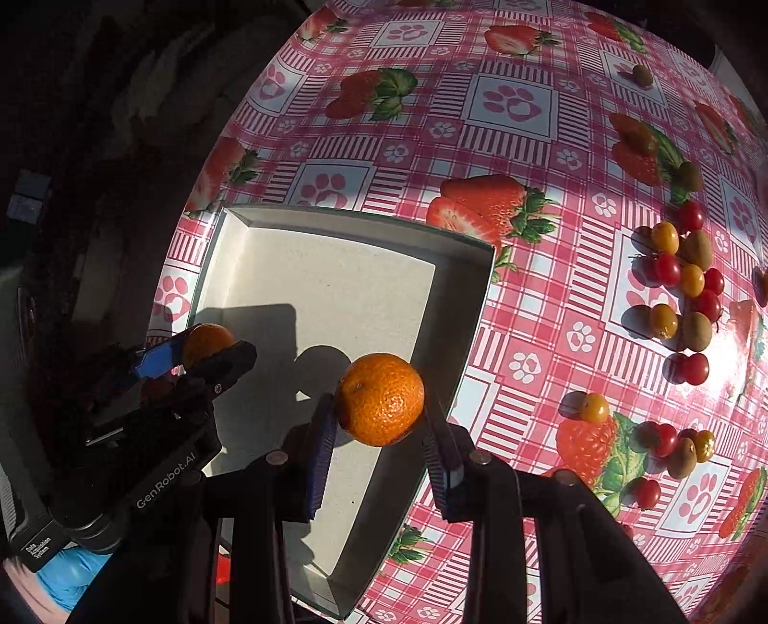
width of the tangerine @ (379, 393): 0.033 metres
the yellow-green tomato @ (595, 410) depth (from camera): 0.130 metres
